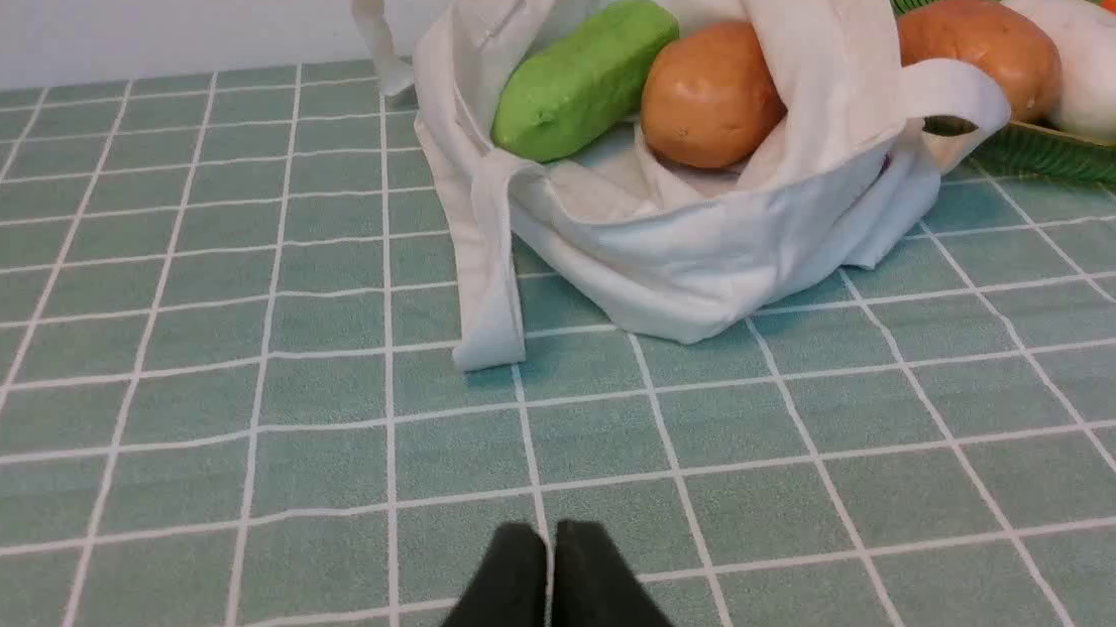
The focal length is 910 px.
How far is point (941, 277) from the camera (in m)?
0.374
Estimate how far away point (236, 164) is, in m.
0.446
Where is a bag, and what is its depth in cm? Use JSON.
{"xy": [681, 245], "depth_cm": 31.6}
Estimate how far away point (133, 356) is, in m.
0.345
